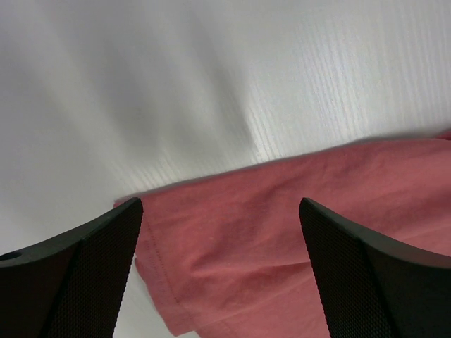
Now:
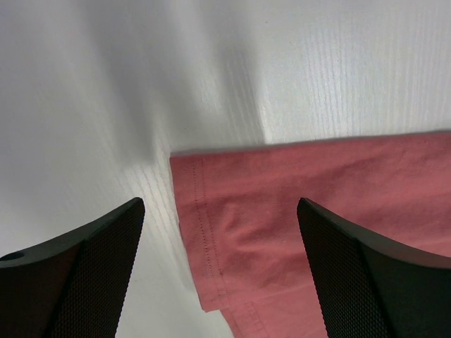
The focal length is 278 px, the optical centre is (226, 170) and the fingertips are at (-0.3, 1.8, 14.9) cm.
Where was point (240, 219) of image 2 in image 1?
[188, 248]
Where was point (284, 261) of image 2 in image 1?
[240, 281]
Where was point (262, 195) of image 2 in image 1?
[203, 224]
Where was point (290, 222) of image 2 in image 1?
[233, 244]
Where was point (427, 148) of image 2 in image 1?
[347, 160]
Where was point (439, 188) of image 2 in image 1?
[370, 194]
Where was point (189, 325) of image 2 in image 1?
out of view
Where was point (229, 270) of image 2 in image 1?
[185, 297]
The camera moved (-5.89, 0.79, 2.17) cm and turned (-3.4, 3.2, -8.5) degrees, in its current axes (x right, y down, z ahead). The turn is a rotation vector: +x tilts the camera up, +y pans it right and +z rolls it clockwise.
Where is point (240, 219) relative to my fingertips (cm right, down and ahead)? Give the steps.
Match in image 1: (188, 248)
Lens distortion: small
With the camera's turn undone = (188, 248) rotated by (3.4, -3.2, 8.5) degrees = (163, 224)
Disparity in x = 163 − 240 = -77 px
Pixels from centre = 163 − 226 = -63 px
Depth = (focal length × move right − pixels from centre × move ahead) / disparity = (278 × (-5.89) − (-63) × 2.17) / (-77) = (-1637.42 − (-136.71)) / (-77) = -1500.71 / (-77) = 19.5 cm
Right of the camera = (x − centre x) × depth / focal length = (240 − 226) × 19.5 / 278 = 1.0 cm
Down from the camera = (y − centre y) × depth / focal length = (219 − 170) × 19.5 / 278 = 3.4 cm
From the fingertips = (right, down, depth) − fingertips = (1.0, 3.4, 19.5) − (-0.3, 1.8, 14.9) = (1.3, 1.6, 4.6) cm
Is that point where the fingertips would close? no
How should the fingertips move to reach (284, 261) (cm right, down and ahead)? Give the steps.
Match in image 1: (240, 281)
Lens distortion: small
With the camera's turn undone = (240, 281) rotated by (3.4, -3.2, 8.5) degrees = (209, 262)
Disparity in x = 209 − 284 = -75 px
Pixels from centre = 209 − 226 = -17 px
Depth = (focal length × move right − pixels from centre × move ahead) / disparity = (278 × (-5.89) − (-17) × 2.17) / (-75) = (-1637.42 − (-36.89)) / (-75) = -1600.53 / (-75) = 21.3 cm
Right of the camera = (x − centre x) × depth / focal length = (284 − 226) × 21.3 / 278 = 4.4 cm
Down from the camera = (y − centre y) × depth / focal length = (261 − 170) × 21.3 / 278 = 7.0 cm
From the fingertips = (right, down, depth) − fingertips = (4.4, 7.0, 21.3) − (-0.3, 1.8, 14.9) = (4.7, 5.2, 6.4) cm
Is that point where the fingertips would close? no
